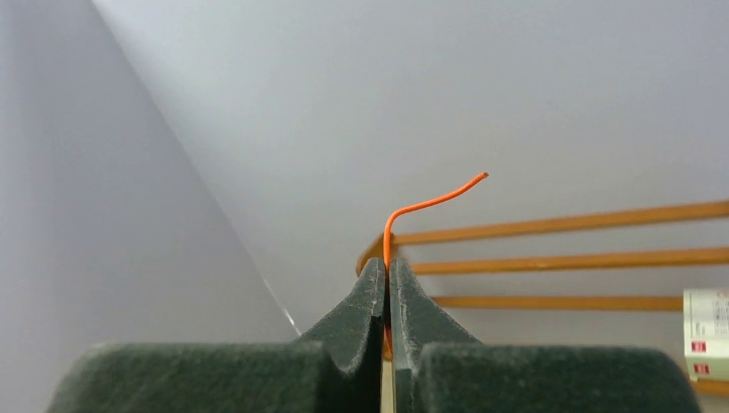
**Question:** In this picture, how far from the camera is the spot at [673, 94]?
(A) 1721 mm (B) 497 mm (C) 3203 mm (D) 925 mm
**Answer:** B

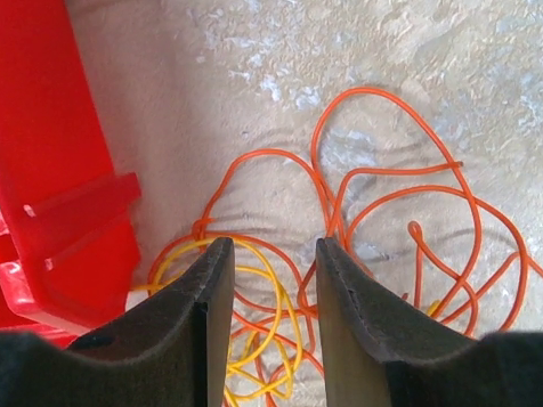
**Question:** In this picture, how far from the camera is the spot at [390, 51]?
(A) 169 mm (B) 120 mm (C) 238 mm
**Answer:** A

